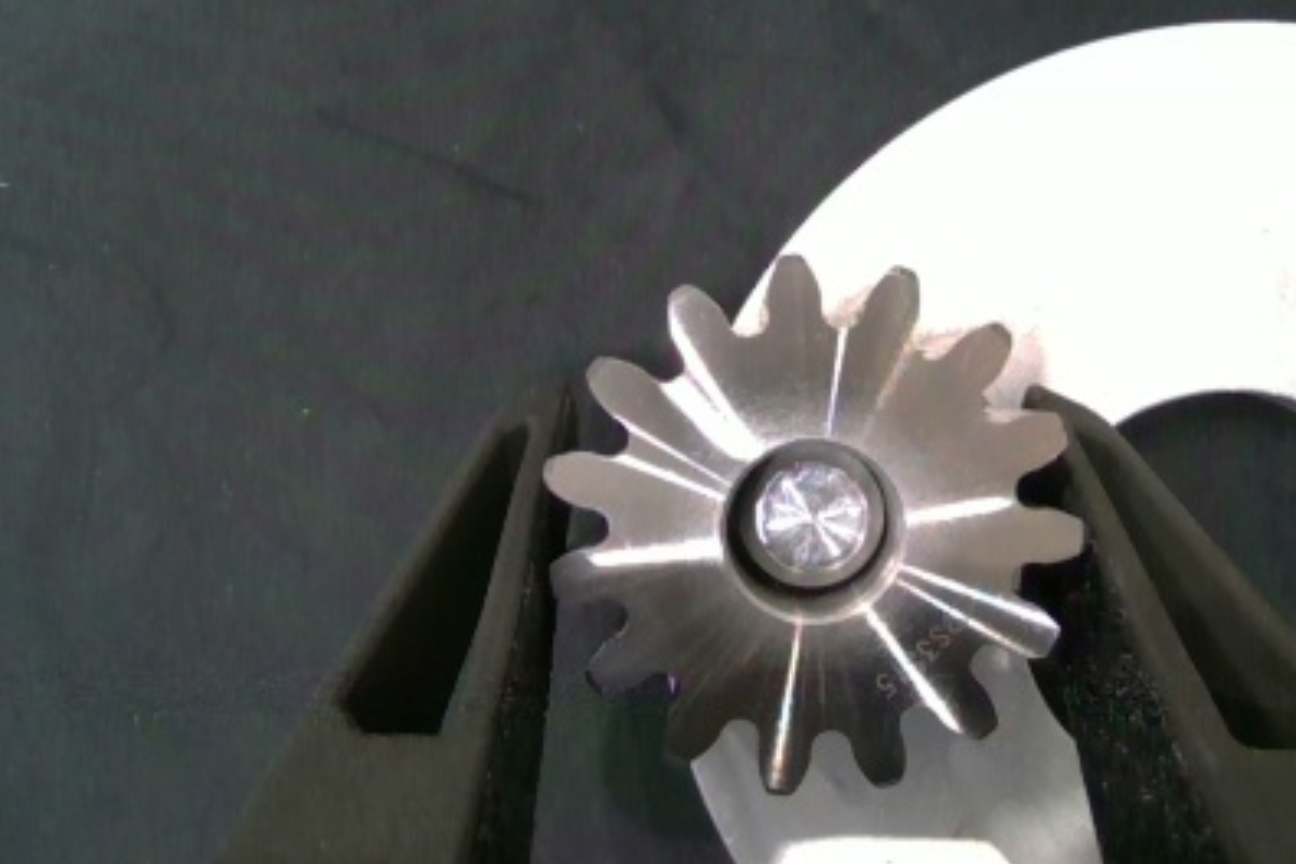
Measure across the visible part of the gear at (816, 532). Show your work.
Real span ≈ 4.4 cm
Edge pixels: (797, 259), (830, 729)
Span in the image = √((830 − 797)² + (729 − 259)²) = 471 px
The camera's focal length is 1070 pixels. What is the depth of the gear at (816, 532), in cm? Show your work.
Distance from the camera = focal length × real span ÷ span in the image = 1070 × 4.4 ÷ 471 = 10.0 cm
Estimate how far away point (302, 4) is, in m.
0.14
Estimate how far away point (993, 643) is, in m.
0.10
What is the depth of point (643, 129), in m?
0.14
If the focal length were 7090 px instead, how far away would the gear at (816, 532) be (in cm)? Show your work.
Distance from the camera = focal length × real span ÷ span in the image = 7090 × 4.4 ÷ 471 = 66.2 cm
